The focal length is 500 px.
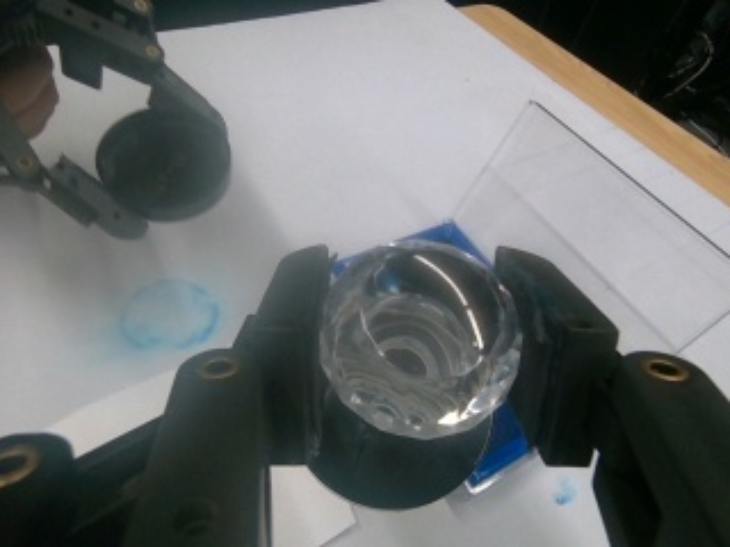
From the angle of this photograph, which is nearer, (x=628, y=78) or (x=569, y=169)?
(x=569, y=169)

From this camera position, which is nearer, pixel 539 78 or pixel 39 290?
pixel 39 290

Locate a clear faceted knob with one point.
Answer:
(420, 336)

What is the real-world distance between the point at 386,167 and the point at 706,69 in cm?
175.9

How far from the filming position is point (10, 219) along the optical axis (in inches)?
11.34

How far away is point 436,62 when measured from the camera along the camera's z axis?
1.508 ft

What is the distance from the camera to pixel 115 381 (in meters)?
0.23

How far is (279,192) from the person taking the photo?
1.072 ft

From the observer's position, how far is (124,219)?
0.20 m

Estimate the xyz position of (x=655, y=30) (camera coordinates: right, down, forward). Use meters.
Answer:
(0.829, -0.693, 1.393)

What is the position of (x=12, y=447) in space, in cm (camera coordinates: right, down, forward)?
(-4.3, 2.2, 6.1)

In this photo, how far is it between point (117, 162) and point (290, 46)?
0.960ft

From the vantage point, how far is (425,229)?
0.32 meters

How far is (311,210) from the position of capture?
0.32 m

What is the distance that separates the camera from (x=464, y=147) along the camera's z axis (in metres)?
0.38

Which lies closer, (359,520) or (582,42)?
(359,520)

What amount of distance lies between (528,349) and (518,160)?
0.697 feet

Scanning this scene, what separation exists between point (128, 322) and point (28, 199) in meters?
0.12
